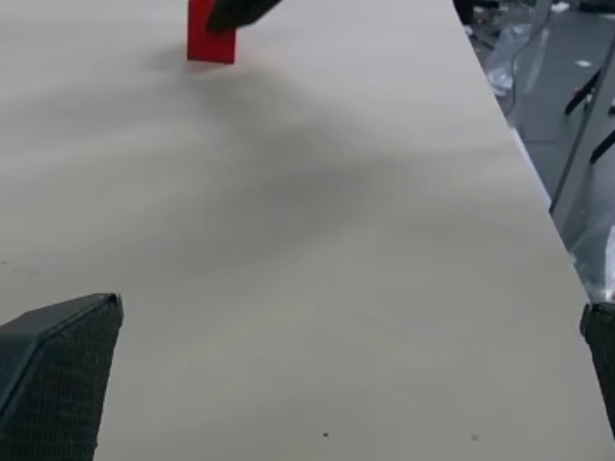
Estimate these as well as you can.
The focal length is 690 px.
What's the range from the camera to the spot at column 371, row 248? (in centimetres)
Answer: about 28.1 cm
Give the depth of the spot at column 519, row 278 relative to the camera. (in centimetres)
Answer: about 27.6 cm
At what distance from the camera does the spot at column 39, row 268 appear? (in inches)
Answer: about 9.7 in
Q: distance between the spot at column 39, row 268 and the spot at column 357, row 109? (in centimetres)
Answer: about 21.8 cm
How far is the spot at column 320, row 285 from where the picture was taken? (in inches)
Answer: about 10.1 in
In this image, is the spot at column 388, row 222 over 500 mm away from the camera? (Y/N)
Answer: N
